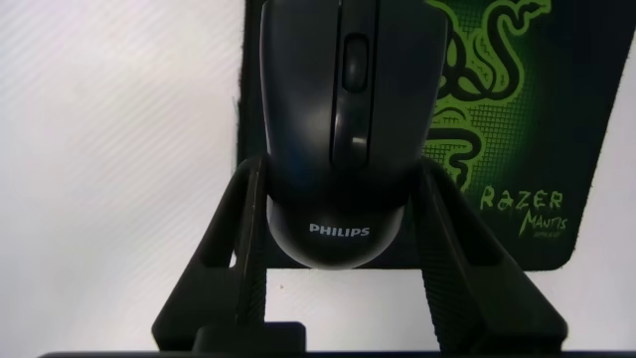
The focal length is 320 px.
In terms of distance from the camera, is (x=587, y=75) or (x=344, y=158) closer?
(x=344, y=158)

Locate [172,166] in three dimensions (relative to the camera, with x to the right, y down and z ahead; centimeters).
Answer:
(-9.1, -0.7, 20.8)

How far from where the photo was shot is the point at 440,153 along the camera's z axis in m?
0.23

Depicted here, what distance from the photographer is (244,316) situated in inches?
2.77

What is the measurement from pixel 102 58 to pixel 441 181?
0.20m

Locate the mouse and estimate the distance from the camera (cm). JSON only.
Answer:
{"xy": [338, 129], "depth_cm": 9.5}

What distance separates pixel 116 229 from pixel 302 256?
0.513 ft

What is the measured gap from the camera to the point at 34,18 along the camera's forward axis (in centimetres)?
18.2

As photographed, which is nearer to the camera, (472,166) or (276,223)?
(276,223)

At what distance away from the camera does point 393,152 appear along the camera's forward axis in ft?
0.33

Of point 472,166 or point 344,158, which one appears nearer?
point 344,158

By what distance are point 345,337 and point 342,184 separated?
196 mm

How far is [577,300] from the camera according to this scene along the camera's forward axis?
27.4cm

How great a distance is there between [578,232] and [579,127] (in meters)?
0.09

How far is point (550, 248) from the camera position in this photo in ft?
0.85

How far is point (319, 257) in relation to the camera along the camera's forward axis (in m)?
0.12

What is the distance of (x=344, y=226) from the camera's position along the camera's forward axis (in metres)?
0.11

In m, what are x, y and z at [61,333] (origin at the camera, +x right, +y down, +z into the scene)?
(-0.173, 0.108, 0.220)
